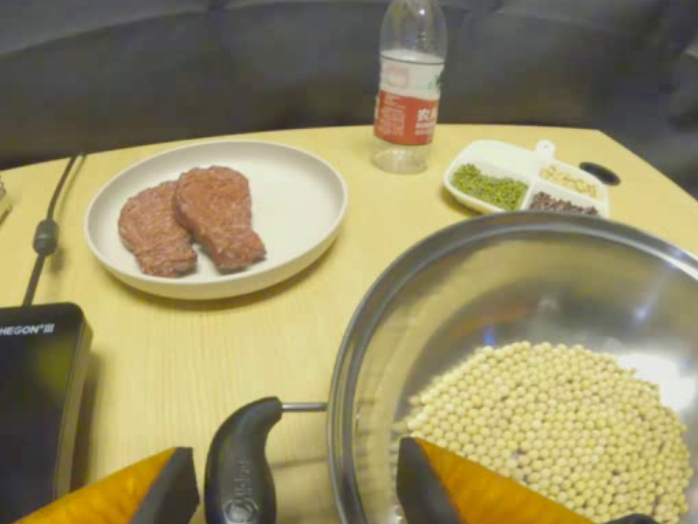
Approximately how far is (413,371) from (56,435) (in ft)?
0.56

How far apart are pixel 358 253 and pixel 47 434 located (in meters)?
0.25

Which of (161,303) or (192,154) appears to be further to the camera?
(192,154)

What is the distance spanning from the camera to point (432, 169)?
0.43 m

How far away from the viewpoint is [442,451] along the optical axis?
136 millimetres

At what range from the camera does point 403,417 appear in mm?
203

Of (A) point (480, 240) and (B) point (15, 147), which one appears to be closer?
(A) point (480, 240)

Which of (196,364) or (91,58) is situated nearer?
(196,364)

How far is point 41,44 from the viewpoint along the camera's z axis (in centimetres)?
33.2

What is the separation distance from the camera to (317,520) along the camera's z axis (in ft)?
0.57

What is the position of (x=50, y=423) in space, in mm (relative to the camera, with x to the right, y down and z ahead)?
(-123, 79, 141)

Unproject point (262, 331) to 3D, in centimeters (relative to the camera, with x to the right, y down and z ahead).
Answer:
(-5.2, 4.8, 26.1)

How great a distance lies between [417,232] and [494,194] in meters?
0.09

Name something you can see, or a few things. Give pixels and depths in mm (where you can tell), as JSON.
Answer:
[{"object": "plate", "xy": [299, 205], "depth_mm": 352}, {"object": "pot", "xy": [573, 314], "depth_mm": 253}, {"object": "black cloth wall", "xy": [176, 26], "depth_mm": 378}, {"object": "water bottle", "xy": [410, 74]}, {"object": "cord", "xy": [50, 225]}]

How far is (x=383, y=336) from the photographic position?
0.608ft

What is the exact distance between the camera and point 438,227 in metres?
0.36

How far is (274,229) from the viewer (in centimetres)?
32.9

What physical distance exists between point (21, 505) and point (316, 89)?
0.51m
